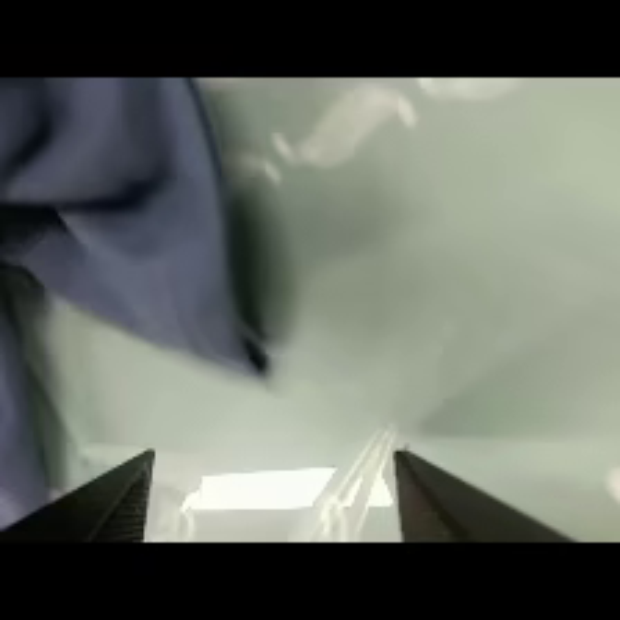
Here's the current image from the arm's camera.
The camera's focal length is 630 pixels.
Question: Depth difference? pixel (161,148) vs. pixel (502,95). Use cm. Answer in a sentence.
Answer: The offset in depth of pixel (161,148) relative to pixel (502,95) is 3.6 cm.

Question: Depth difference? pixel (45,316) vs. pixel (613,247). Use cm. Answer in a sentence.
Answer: The offset in depth of pixel (45,316) relative to pixel (613,247) is 10.3 cm.

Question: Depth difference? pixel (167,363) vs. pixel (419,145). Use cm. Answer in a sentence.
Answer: The offset in depth of pixel (167,363) relative to pixel (419,145) is 7.5 cm.

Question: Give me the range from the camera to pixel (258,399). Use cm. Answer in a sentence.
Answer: In this image, the depth of pixel (258,399) is roughly 20.4 cm.

